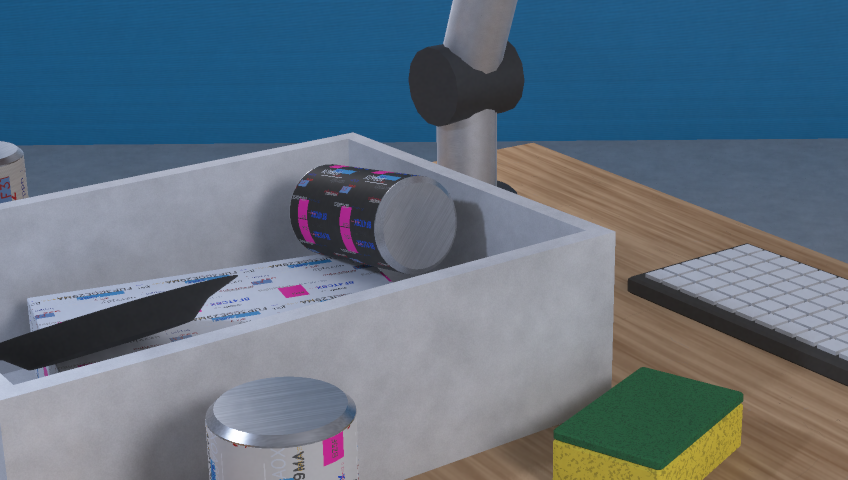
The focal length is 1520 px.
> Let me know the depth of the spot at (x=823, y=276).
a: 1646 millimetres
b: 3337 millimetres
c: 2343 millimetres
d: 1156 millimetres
d: 1156 millimetres
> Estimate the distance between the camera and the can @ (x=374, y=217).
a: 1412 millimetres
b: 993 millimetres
b: 993 millimetres
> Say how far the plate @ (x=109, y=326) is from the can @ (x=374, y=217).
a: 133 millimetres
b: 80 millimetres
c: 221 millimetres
c: 221 millimetres
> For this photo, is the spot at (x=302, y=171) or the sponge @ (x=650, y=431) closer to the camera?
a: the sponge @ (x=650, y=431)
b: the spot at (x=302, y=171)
a: the sponge @ (x=650, y=431)
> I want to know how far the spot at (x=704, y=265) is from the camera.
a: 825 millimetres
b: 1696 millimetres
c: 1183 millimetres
c: 1183 millimetres
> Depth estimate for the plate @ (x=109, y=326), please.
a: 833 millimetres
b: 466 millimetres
a: 833 millimetres
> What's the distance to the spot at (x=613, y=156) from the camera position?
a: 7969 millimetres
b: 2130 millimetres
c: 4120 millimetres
c: 4120 millimetres
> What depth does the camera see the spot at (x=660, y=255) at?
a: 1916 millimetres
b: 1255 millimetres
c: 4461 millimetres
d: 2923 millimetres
b: 1255 millimetres
